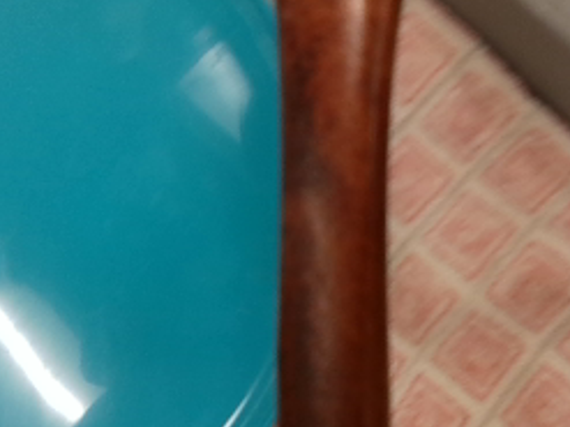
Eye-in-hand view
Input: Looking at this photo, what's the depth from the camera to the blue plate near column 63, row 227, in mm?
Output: Roughly 184 mm.
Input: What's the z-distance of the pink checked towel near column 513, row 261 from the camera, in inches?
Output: Roughly 7.2 in.
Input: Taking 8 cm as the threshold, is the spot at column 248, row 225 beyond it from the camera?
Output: Yes.
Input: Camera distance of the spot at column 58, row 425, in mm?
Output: Roughly 178 mm.
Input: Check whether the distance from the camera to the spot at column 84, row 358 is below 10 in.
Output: Yes.
